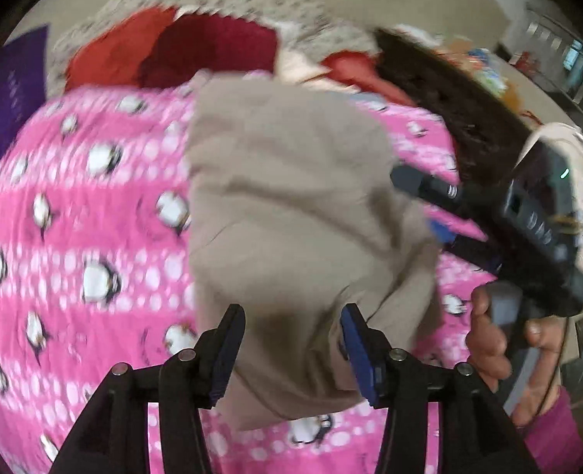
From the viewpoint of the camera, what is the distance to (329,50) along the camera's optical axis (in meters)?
0.68

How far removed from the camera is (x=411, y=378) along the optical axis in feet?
0.19

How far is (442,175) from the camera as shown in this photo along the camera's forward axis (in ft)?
1.59

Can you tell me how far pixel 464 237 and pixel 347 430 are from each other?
206mm

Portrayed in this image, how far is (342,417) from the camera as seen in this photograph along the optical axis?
166 mm

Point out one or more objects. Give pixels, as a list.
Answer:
- pink penguin bedspread (82, 228)
- beige garment (290, 205)

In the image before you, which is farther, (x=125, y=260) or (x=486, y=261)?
(x=125, y=260)

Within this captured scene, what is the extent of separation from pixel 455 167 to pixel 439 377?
2.140ft

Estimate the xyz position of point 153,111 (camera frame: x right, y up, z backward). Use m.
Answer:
(-0.208, 0.193, -0.280)

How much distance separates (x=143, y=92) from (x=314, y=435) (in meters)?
0.52

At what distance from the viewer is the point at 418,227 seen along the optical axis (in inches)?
7.55

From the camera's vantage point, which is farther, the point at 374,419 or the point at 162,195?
the point at 162,195

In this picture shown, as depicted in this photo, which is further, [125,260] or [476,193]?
[125,260]

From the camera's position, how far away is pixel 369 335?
0.09 metres

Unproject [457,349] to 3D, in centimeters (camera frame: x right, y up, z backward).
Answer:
(24.2, -16.0, -25.4)

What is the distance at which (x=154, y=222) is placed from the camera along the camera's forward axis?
0.22 meters

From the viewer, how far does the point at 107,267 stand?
0.610 ft

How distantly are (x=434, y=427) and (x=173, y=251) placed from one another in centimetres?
34.2
